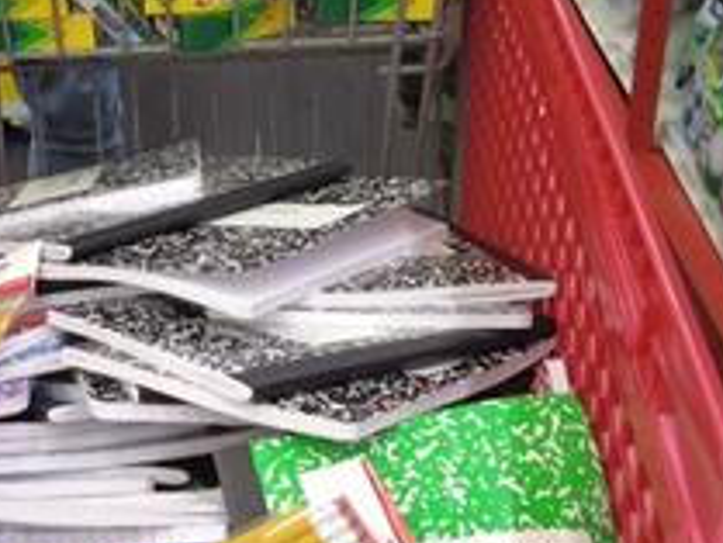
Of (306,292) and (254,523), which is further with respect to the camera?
(306,292)

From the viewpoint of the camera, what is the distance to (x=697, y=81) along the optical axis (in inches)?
113

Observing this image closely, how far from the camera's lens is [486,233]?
1.40 metres

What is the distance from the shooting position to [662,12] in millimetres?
2830

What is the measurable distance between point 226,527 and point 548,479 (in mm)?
220

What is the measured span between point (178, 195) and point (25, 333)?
0.85ft

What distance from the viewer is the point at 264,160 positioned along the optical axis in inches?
54.0

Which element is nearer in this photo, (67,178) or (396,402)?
(396,402)

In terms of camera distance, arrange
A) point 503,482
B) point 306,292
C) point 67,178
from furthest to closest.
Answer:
point 67,178
point 306,292
point 503,482

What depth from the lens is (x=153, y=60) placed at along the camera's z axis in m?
1.34

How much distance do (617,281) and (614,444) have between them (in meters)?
0.13

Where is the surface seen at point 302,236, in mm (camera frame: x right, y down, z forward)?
(-52, -30, 1208)

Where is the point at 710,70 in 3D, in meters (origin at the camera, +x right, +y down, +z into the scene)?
(0.66, -0.38, 2.75)

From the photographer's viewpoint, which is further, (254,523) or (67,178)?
(67,178)

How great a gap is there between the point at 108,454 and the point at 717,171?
6.14 ft

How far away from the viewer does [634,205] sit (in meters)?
0.85

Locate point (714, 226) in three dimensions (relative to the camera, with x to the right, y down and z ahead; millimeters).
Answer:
(633, -81, 2627)

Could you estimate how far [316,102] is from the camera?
5.60 feet

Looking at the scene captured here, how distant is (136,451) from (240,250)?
0.75ft

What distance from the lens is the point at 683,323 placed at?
0.73m

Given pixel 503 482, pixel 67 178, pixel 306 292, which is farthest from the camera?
pixel 67 178

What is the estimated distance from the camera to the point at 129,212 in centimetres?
124

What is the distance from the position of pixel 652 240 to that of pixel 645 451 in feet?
0.39
